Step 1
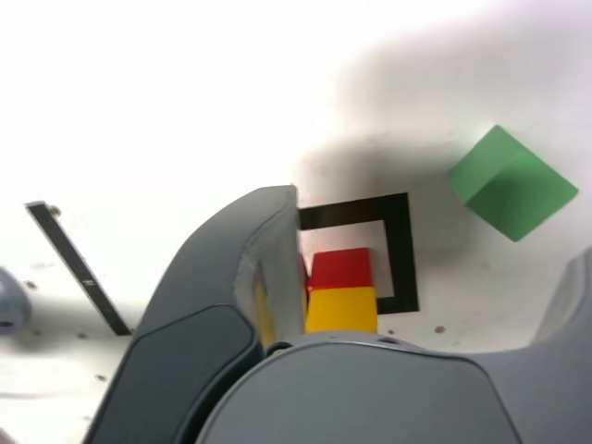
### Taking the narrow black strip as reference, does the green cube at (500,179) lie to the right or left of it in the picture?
right

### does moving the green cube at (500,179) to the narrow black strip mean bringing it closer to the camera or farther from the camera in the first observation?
farther

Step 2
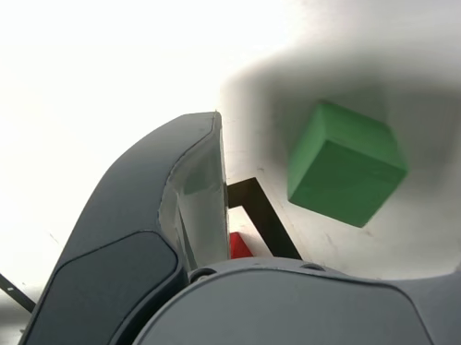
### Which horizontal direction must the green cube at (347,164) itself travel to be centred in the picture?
left

